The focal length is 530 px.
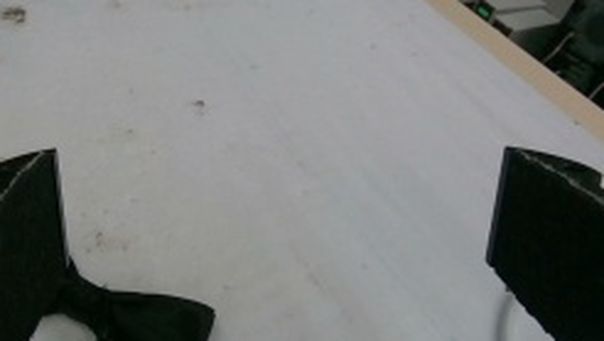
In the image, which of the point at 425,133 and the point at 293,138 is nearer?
the point at 293,138

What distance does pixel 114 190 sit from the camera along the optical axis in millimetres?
264

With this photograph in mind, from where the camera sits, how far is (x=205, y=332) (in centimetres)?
21.2

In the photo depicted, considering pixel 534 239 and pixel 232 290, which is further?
pixel 232 290

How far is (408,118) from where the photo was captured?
36.0cm

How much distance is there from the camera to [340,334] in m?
0.24

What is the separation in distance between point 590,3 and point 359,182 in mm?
1390

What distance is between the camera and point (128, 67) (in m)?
0.34

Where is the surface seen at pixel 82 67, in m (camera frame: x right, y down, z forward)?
(-0.141, -0.066, 0.325)

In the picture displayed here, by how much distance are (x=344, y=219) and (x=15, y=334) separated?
221 mm

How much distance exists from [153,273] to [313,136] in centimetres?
13.5

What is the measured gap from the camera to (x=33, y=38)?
335 millimetres

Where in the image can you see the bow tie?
[146, 337]

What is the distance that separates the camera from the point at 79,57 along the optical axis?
1.085 feet

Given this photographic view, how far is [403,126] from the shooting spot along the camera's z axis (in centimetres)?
35.3

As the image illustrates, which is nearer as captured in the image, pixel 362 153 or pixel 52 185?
pixel 52 185

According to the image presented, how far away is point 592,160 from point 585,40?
4.188 ft

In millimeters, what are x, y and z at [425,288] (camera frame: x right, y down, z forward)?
(58, 57, 269)
